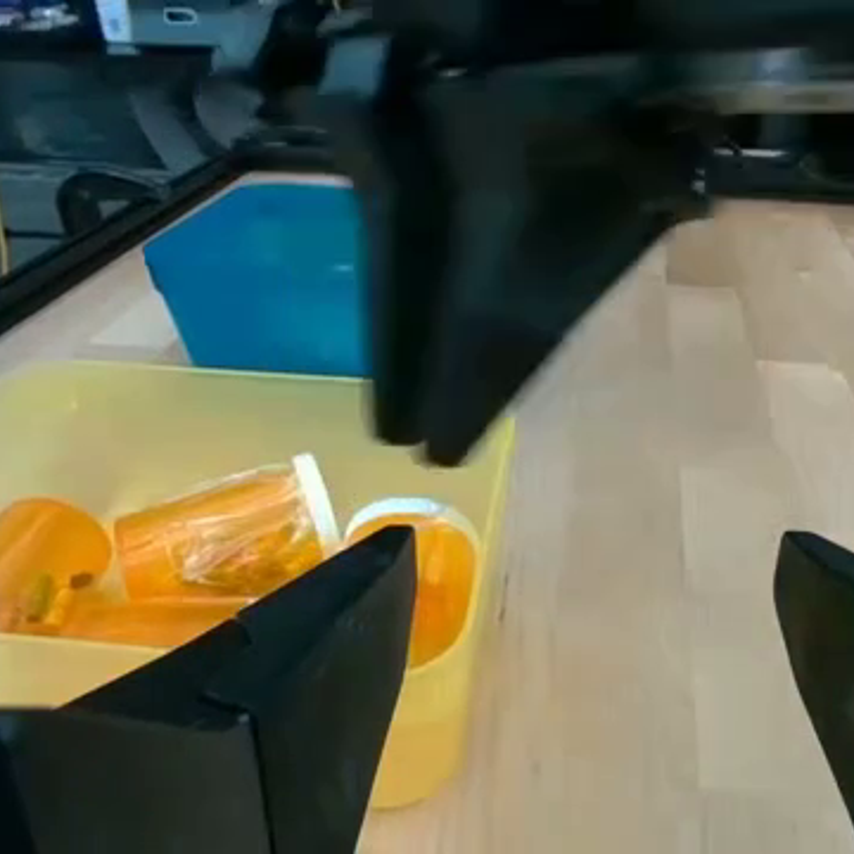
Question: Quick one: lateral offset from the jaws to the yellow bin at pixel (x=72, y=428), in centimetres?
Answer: Left by 18.9 centimetres

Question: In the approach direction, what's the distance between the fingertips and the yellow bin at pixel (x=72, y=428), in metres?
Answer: 0.182 metres

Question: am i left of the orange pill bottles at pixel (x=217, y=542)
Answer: No

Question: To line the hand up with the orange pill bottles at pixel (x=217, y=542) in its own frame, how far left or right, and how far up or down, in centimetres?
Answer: Left by 11.3 centimetres, then down by 6.4 centimetres

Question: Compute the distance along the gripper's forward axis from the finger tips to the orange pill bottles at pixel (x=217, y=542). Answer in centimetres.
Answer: 12.7 centimetres

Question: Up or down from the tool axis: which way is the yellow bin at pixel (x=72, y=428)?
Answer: Down

